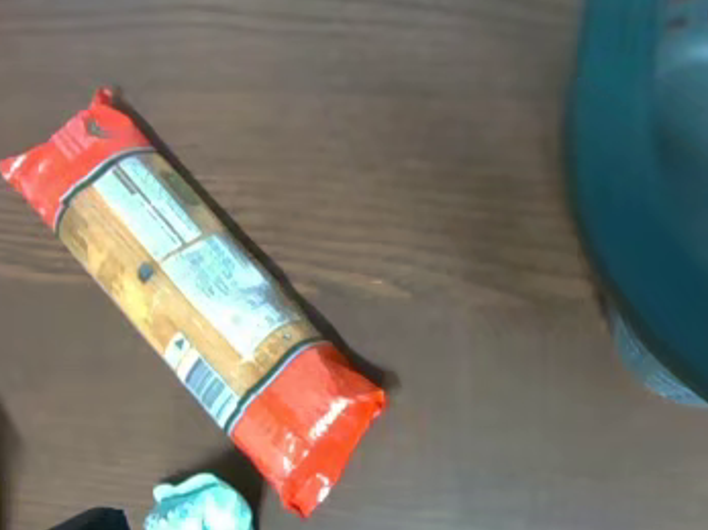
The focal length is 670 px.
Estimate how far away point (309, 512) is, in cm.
37.4
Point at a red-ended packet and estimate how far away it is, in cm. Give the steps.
Position in the image: (276, 386)
Edges: (150, 343), (252, 255)
Apparent size = sqrt((252 - 150)^2 + (343 - 255)^2) = 135 px
True size ≈ 8.1 cm
Depth = focal length * true size / apparent size = 670 * 8.1 / 135 = 40.2 cm
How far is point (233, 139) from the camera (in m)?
0.457
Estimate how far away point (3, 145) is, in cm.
46.9
